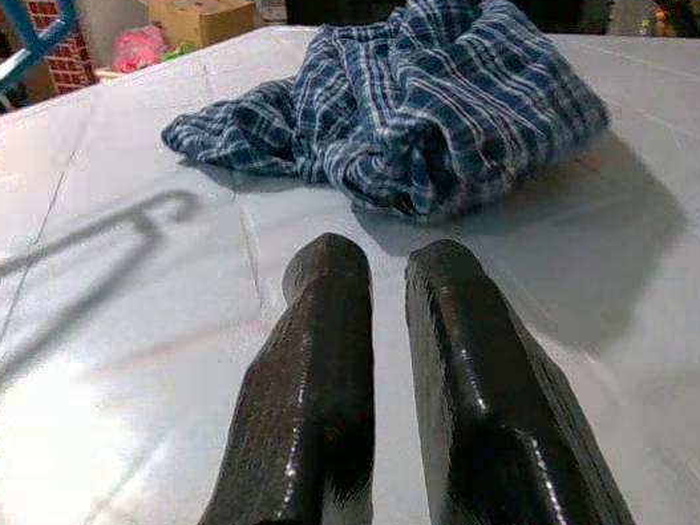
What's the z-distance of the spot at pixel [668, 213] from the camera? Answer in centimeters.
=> 28.3 centimeters
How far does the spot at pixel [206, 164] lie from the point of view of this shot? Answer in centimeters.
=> 35.1 centimeters
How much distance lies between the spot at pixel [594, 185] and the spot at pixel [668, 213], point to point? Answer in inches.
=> 1.7 inches
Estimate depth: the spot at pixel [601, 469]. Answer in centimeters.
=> 6.3 centimeters
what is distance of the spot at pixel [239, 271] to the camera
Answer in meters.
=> 0.247 meters
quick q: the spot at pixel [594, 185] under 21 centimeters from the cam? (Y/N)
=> N
